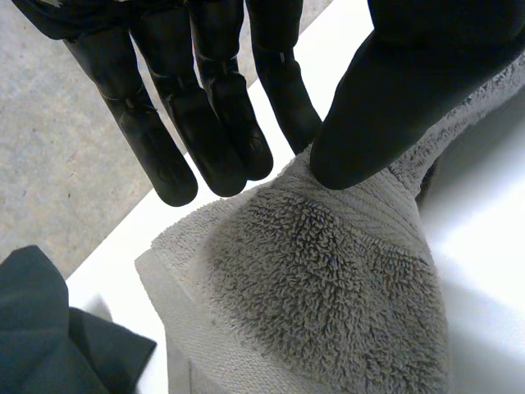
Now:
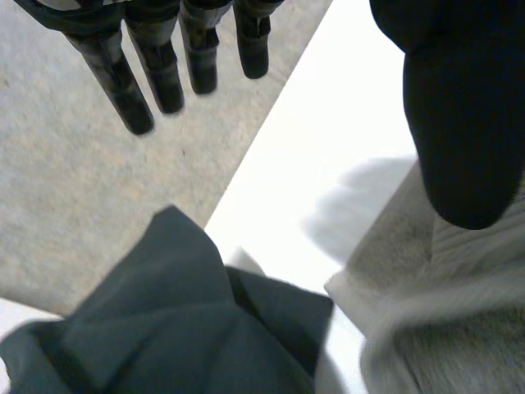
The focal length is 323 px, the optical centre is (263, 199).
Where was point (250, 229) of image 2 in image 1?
[114, 280]
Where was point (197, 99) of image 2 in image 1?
[96, 149]
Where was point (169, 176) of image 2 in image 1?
[46, 214]
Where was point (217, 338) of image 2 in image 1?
[36, 357]
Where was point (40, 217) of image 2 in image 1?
out of view
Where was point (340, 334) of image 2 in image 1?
[153, 372]
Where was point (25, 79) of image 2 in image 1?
out of view
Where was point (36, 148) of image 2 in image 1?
out of view
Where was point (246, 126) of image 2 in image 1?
[139, 184]
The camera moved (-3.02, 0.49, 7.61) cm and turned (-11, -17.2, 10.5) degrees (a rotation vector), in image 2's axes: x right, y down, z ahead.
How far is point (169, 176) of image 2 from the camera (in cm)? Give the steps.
Same point in image 1: (46, 214)
Lens distortion: small
With the camera's turn undone = (46, 214) rotated by (11, 17.2, -10.5) degrees = (166, 180)
Parallax in y = 180 - 176 = 4 px, too small to triangulate
Depth ≈ 57.4 cm
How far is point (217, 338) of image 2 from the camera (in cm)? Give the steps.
Same point in image 1: (36, 357)
Lens distortion: small
With the camera's turn undone = (36, 357) rotated by (11, 17.2, -10.5) degrees = (189, 294)
Parallax in y = 294 - 338 = -44 px
Pixels from centre = 294 - 199 = 95 px
Depth = (focal length * move down - pixels from centre * move ahead) / parallax = (323 * 0.49 - 95 * 7.61) / (-44) = (158.27 - 722.95) / (-44) = -564.68 / (-44) = 12.8 cm
